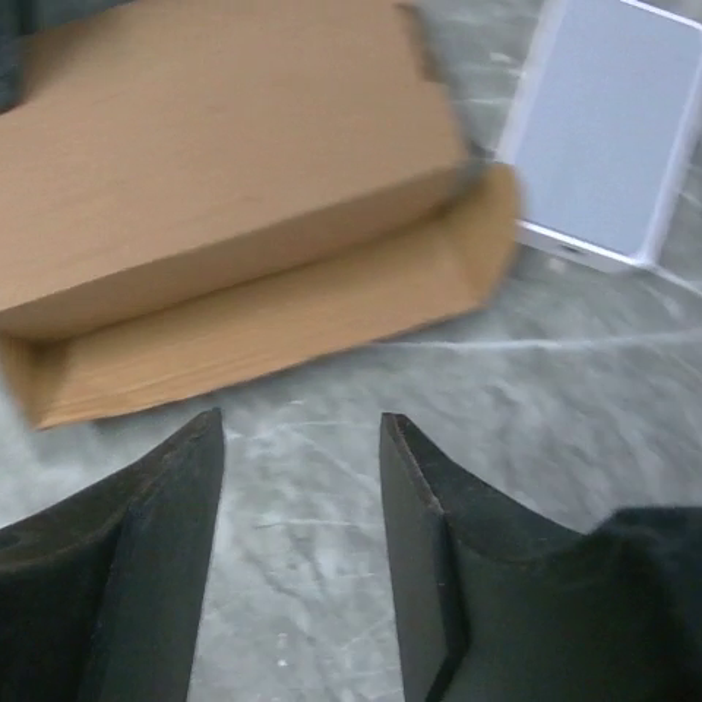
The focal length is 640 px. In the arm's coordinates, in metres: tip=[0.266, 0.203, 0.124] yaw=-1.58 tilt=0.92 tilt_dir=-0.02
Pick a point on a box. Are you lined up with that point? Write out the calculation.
Box: at (201, 227)
Where the gripper would land if it went straight down: (309, 407)
Error right in the image ~ -0.037 m
Error up in the image ~ 0.063 m
Image right, in the arm's axes = (cos(yaw), sin(yaw)) = (cos(-1.58), sin(-1.58)) = (-0.009, -1.000)
Image up, in the arm's axes = (-sin(yaw), cos(yaw)) = (1.000, -0.009)
Move = error right * image right + error up * image up = -0.037 * (-0.009, -1.000) + 0.063 * (1.000, -0.009) = (0.063, 0.036) m
Goal = tip + move = (0.266, 0.203) + (0.063, 0.036) = (0.329, 0.239) m
Length of the move = sqrt(0.063**2 + 0.036**2) = 0.073 m
Lined up (within 0.02 m)? 0.073 >= 0.02, so no
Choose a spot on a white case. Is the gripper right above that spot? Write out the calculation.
White case: at (623, 62)
Where the gripper would land if it went straight down: (309, 407)
Error right in the image ~ 0.126 m
Error up in the image ~ 0.139 m
Image right, in the arm's axes = (cos(yaw), sin(yaw)) = (cos(-1.58), sin(-1.58)) = (-0.009, -1.000)
Image up, in the arm's axes = (-sin(yaw), cos(yaw)) = (1.000, -0.009)
Move = error right * image right + error up * image up = 0.126 * (-0.009, -1.000) + 0.139 * (1.000, -0.009) = (0.138, -0.127) m
Goal = tip + move = (0.266, 0.203) + (0.138, -0.127) = (0.404, 0.076) m
Length of the move = sqrt(0.138**2 + (-0.127)**2) = 0.188 m
Lined up (within 0.02 m)? 0.188 >= 0.02, so no
